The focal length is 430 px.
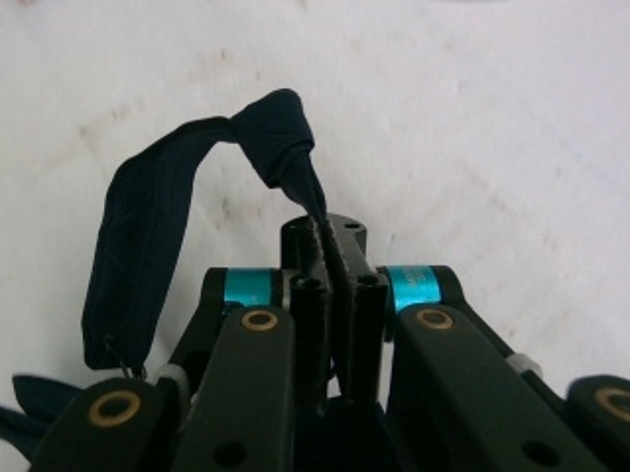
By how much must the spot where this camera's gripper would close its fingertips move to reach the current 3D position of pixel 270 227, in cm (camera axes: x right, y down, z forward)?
(-1.5, -1.2, 5.0)

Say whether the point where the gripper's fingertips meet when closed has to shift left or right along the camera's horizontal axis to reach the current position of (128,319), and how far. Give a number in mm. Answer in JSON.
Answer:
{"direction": "left", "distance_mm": 55}

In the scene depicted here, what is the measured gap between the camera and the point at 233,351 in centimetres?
6.3

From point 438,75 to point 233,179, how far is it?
0.319ft

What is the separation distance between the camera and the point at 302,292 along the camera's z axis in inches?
3.31

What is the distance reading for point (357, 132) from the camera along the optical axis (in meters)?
0.18

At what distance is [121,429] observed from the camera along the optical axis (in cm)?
4.9

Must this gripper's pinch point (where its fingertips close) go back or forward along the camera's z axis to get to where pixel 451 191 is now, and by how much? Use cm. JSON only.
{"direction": "forward", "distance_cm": 5.6}

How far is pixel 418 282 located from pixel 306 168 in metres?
0.05

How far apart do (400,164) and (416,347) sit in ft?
0.38

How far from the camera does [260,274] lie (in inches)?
3.59

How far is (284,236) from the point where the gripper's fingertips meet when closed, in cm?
1.1

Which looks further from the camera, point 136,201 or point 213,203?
point 213,203

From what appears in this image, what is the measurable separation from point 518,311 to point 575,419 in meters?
0.10

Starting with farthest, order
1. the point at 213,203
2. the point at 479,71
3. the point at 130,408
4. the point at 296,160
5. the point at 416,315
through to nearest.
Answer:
the point at 479,71, the point at 213,203, the point at 296,160, the point at 416,315, the point at 130,408

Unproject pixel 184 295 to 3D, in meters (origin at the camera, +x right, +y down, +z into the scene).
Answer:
(-0.049, 0.022, 0.154)

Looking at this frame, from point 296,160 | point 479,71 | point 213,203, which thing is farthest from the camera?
point 479,71

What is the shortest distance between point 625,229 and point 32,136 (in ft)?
0.78

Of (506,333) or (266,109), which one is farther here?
(506,333)

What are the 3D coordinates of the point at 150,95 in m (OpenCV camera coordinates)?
(-0.072, -0.062, 0.181)

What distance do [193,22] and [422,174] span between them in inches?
4.98

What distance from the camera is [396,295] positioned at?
8.7 centimetres

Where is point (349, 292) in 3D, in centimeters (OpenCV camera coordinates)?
(0.6, 1.1, 8.4)

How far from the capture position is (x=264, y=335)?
68 mm

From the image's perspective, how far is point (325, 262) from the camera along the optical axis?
10.2 cm

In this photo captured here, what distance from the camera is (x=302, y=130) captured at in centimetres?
11.8

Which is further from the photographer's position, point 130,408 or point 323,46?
point 323,46
